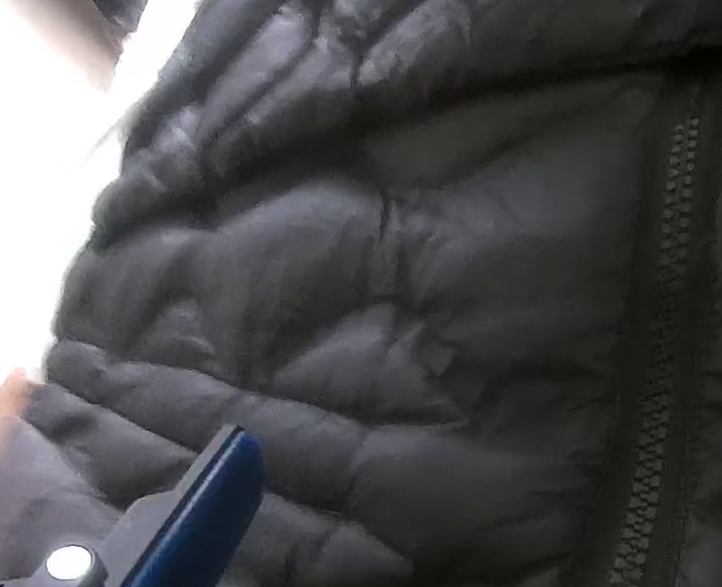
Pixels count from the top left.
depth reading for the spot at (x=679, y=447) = 9.2 centimeters
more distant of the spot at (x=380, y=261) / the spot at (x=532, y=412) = The spot at (x=380, y=261)
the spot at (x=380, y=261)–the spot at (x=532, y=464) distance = 5.9 centimeters
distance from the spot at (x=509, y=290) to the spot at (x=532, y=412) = 2.7 centimeters
